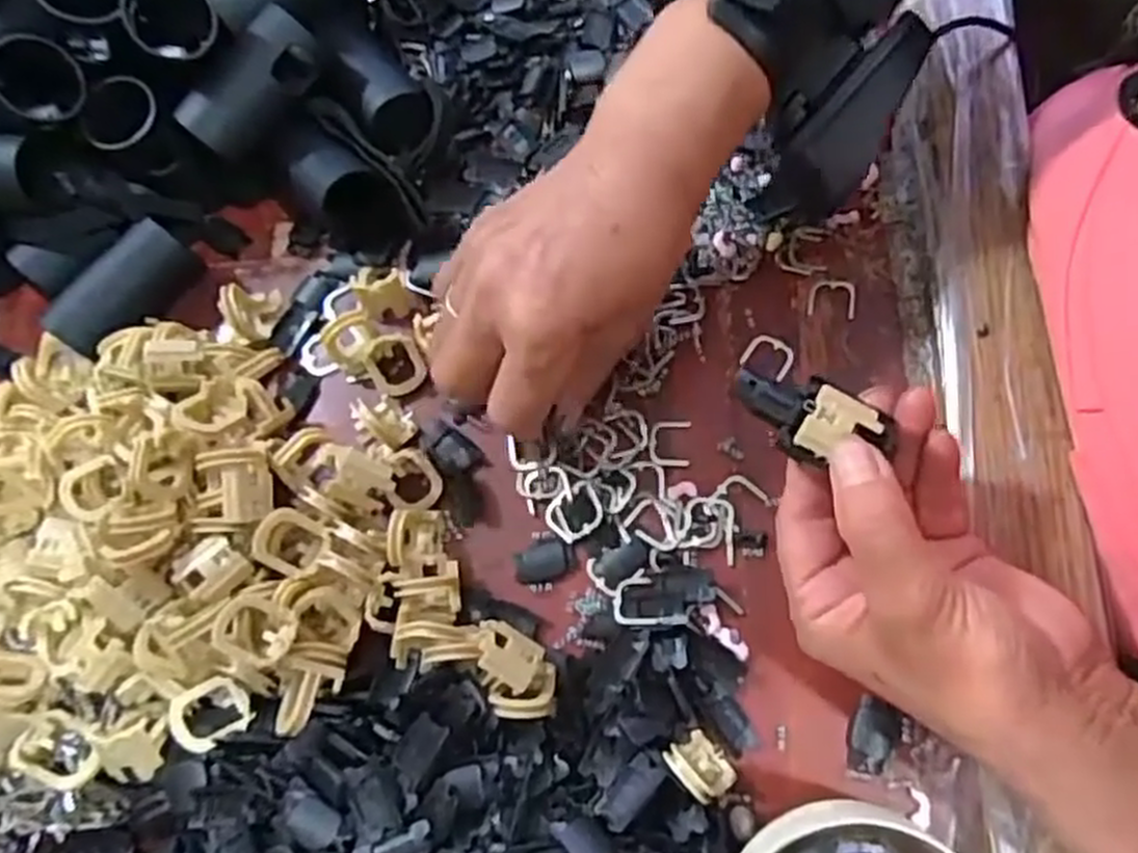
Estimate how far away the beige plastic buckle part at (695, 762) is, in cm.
27.5
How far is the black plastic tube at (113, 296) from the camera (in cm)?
34.0
